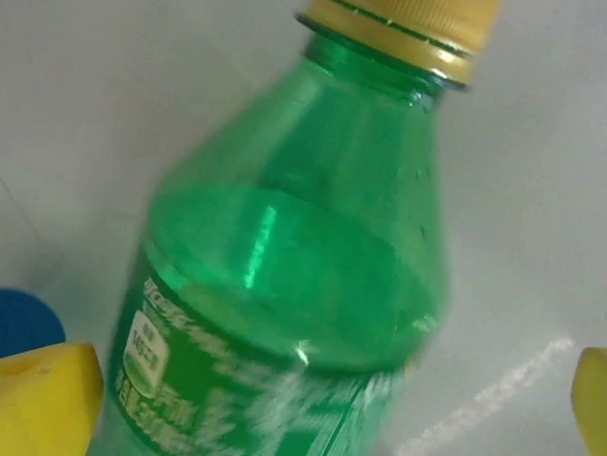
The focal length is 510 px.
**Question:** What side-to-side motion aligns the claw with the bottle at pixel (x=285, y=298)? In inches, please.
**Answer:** left: 0.3 in

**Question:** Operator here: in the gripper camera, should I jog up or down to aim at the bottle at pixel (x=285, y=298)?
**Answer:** up

